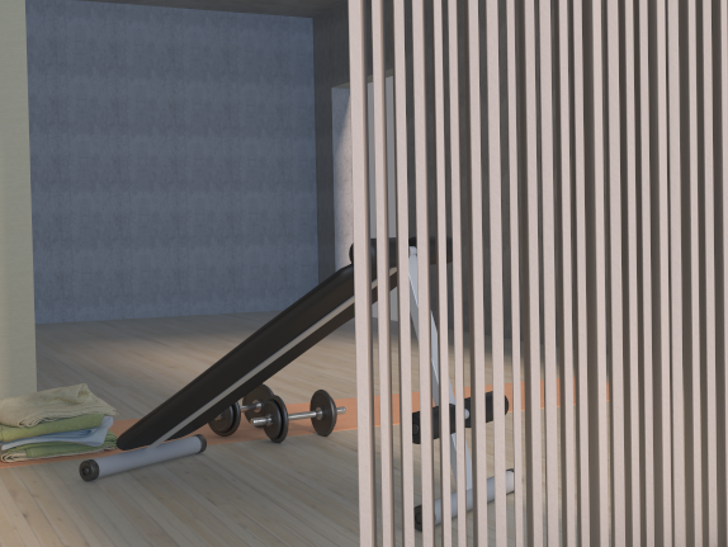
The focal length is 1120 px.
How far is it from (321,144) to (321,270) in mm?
1201

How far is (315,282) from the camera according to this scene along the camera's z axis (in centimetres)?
1086

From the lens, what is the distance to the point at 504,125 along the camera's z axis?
7.50m

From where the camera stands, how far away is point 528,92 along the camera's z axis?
160 centimetres

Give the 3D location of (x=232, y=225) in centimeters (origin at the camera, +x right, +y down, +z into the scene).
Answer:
(-120, -45, 1054)

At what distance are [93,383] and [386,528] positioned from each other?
4609mm

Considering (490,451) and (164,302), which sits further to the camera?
(164,302)

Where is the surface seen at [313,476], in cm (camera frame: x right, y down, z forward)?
(-15, 64, 357)

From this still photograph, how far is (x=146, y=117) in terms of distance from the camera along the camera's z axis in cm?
1021

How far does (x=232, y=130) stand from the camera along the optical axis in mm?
10514

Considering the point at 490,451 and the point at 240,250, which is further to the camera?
the point at 240,250

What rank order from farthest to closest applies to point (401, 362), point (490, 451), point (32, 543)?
point (490, 451)
point (32, 543)
point (401, 362)

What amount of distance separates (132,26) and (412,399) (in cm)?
619

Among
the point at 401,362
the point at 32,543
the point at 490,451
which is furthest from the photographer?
the point at 490,451

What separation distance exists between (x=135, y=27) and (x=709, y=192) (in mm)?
9024

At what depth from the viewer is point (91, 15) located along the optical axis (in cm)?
1000

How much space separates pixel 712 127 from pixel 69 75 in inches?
350

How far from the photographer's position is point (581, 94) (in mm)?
1636

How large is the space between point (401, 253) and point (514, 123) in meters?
0.25

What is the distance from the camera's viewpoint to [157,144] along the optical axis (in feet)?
33.6

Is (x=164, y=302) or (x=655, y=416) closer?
(x=655, y=416)

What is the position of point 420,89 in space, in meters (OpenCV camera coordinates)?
(0.08, -0.25, 1.54)

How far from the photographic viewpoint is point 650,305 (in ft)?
5.56
